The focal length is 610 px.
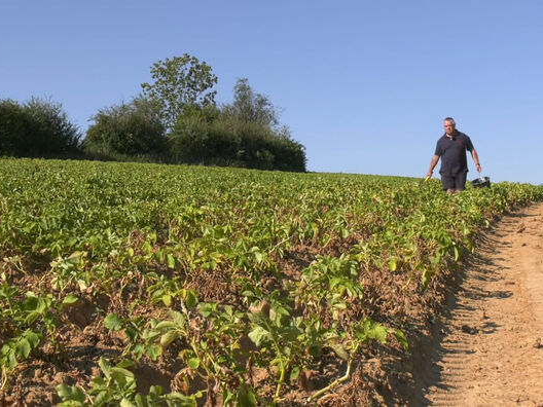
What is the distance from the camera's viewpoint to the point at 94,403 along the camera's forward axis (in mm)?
2710

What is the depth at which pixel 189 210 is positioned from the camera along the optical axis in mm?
7561

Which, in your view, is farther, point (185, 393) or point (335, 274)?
point (335, 274)

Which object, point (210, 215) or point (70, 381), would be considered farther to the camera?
point (210, 215)

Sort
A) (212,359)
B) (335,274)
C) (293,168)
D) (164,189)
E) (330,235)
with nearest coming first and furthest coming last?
(212,359)
(335,274)
(330,235)
(164,189)
(293,168)

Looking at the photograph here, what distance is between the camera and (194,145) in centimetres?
4802

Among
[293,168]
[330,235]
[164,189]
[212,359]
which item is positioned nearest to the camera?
[212,359]

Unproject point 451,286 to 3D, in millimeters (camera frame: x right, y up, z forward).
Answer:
(2131, -979, 7253)

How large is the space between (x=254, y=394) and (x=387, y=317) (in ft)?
8.32

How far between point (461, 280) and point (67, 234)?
478 cm

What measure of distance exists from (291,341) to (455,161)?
36.0 feet

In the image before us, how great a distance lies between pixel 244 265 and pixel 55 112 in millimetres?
41656

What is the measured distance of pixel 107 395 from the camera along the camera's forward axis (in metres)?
2.75

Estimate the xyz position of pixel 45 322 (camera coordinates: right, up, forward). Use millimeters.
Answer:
(-1325, -697, 3511)

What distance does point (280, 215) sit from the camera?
9.47 m

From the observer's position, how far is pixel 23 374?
3.65 meters

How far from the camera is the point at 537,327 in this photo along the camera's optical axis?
5694 millimetres

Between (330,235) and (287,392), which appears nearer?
(287,392)

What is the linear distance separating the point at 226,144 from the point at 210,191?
38.2m

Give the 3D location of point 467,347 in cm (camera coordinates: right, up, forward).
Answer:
(169, -125, 530)

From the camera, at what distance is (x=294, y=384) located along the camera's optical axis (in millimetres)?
3960

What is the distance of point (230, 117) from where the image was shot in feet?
185

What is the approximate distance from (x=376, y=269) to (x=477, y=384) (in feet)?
8.07
